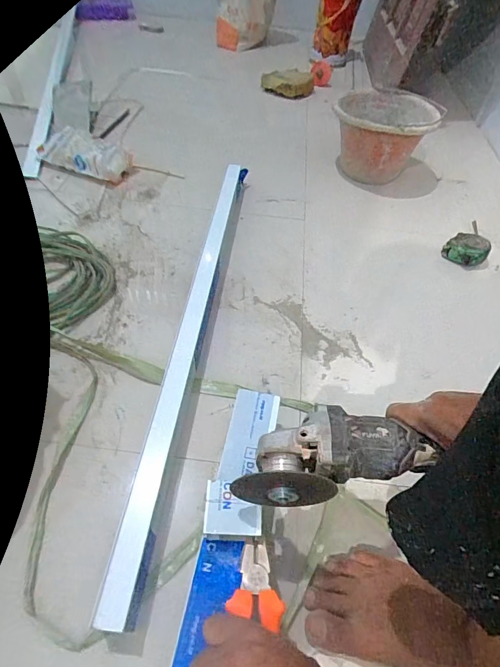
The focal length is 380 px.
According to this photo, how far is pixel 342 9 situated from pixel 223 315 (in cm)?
138.3

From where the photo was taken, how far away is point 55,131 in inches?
38.02

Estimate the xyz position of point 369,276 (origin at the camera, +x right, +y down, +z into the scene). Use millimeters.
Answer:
(258, -124, 814)

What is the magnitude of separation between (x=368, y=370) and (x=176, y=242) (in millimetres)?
472

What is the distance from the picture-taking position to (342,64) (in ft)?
5.032

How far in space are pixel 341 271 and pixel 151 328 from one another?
0.414 meters

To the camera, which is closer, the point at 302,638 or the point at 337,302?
the point at 302,638

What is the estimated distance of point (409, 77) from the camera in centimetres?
117.1

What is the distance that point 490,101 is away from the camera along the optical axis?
1.210 m

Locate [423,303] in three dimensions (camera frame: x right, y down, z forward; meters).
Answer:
(0.354, -0.062, 0.771)

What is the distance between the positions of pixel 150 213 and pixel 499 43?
1146 millimetres

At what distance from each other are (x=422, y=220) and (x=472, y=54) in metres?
0.651

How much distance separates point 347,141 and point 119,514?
92.7 centimetres

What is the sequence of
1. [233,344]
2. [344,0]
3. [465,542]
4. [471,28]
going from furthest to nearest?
[344,0] → [471,28] → [233,344] → [465,542]

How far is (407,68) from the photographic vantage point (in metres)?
1.134

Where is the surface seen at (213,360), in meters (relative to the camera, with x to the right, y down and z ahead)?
(-0.061, 0.044, 0.621)

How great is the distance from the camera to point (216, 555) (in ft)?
1.325

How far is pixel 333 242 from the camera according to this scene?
869 mm

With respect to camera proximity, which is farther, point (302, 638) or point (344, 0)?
point (344, 0)

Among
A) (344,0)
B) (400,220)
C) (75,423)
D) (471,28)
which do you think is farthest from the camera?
(344,0)

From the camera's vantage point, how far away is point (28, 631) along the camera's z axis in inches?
15.75

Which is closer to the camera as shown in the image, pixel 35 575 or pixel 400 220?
pixel 35 575

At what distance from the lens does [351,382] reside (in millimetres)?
632
